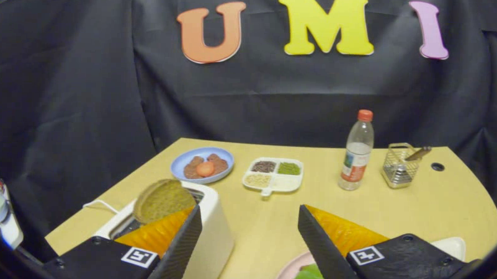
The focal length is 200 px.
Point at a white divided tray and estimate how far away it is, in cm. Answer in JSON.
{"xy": [284, 183], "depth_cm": 49.6}
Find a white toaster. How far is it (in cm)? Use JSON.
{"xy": [215, 242], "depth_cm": 22.8}
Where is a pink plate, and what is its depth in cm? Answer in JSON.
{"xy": [303, 260], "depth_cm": 25.4}
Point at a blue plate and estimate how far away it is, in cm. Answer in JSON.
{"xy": [204, 152], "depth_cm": 66.5}
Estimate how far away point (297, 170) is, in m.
0.548
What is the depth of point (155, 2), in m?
0.697
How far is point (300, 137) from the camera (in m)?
0.813
